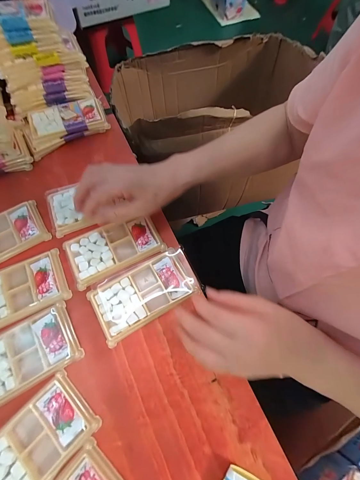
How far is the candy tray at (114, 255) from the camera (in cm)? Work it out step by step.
Opposite edges: (71, 267), (155, 227)
Physical size ≈ 13.9 cm
Size in the image = √((155 − 71)² + (267 − 227)²) = 93 px
Focal length ≈ 220 px
Depth = focal length × physical size ÷ size in the image = 220 × 13.9 ÷ 93 = 32.9 cm
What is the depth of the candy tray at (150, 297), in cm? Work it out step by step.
Opposite edges: (98, 320), (189, 263)
Physical size ≈ 15.1 cm
Size in the image = √((189 − 98)² + (320 − 263)²) = 107 px
Depth = focal length × physical size ÷ size in the image = 220 × 15.1 ÷ 107 = 31.0 cm
